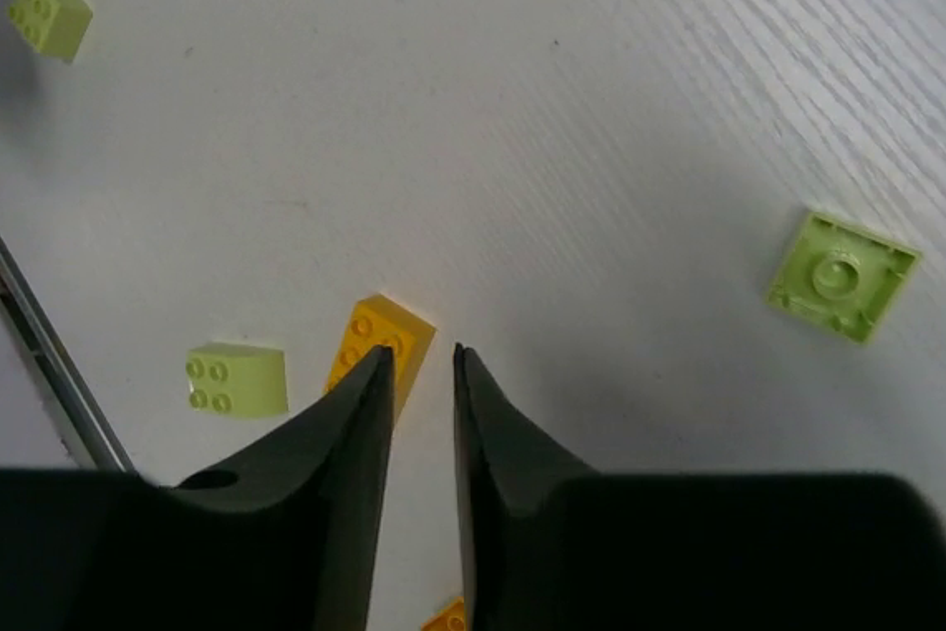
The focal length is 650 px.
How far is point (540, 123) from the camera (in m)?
0.25
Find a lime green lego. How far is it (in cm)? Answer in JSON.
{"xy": [842, 274], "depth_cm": 19.5}
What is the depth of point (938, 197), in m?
0.20
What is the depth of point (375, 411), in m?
0.10
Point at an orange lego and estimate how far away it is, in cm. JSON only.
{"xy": [381, 320], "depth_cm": 27.1}
